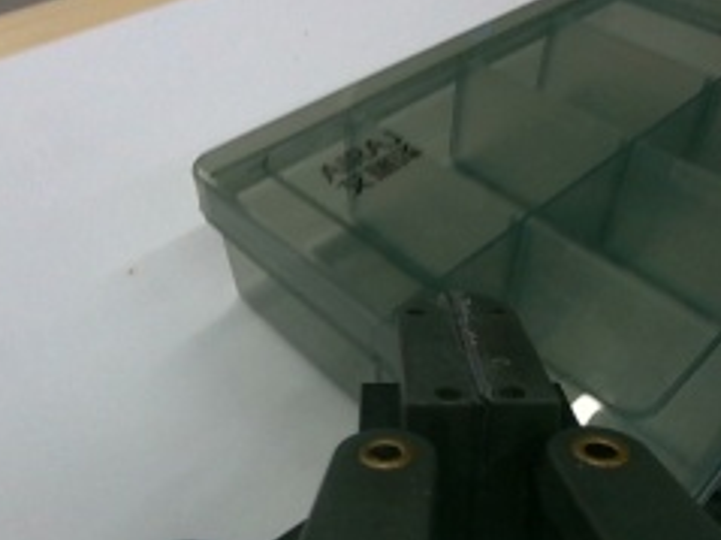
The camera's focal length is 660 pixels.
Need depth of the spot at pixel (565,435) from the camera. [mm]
about 73 millimeters
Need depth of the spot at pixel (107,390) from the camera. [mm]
about 175 millimeters
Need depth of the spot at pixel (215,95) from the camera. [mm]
about 282 millimeters
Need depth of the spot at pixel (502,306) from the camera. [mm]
about 106 millimeters
